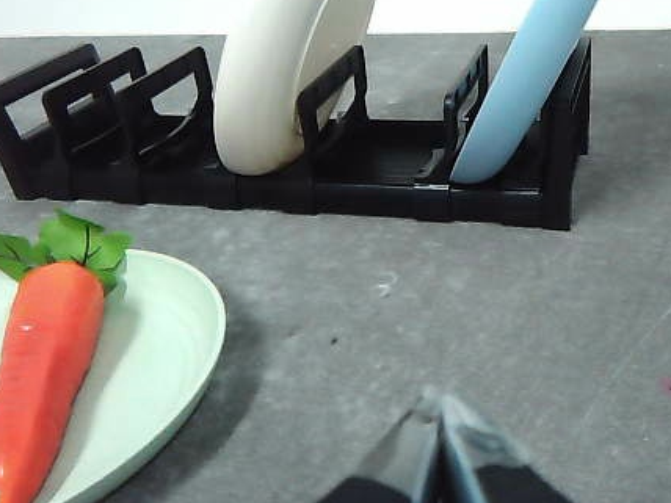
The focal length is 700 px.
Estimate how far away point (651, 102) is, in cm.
56.2
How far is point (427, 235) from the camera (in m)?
0.422
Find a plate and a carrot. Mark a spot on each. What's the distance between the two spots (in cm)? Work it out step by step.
Plate: pixel (563, 3), depth ≈ 32.4 cm
Carrot: pixel (65, 273), depth ≈ 34.0 cm
Gap across the image ≈ 26.6 cm
Depth gap = 34.0 - 32.4 = 1.6 cm
Distance = √(gap across the image² + depth gap²) = √(26.6² + 1.6²) = 26.6 cm
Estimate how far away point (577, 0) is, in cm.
32.5
